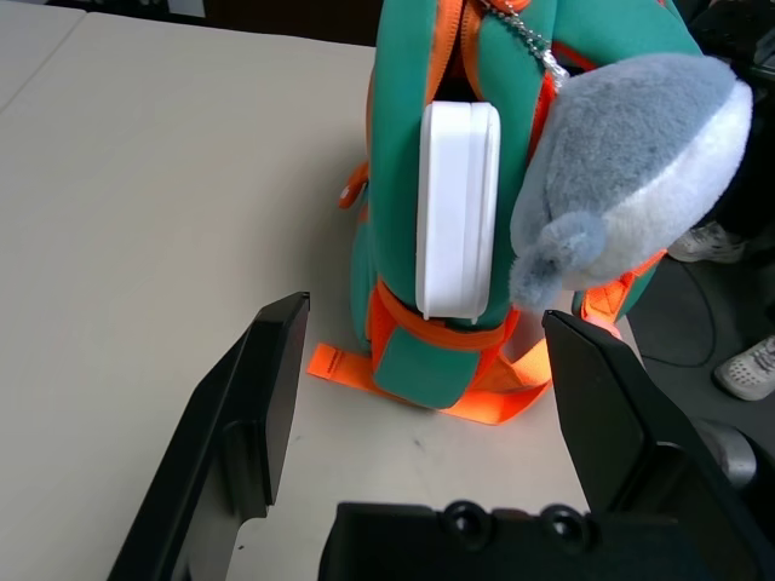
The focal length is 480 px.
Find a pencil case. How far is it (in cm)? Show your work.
Location: (457, 208)
Edge pixels: (449, 317), (462, 102)
Span in pixels = sqrt((462 - 449)^2 + (317 - 102)^2) = 215 px
True span: about 8.5 cm
Distance from the camera = focal length * true span / span in pixels = 480 * 8.5 / 215 = 19.0 cm
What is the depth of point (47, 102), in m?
0.49
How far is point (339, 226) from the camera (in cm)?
41.6
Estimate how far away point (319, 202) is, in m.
0.43
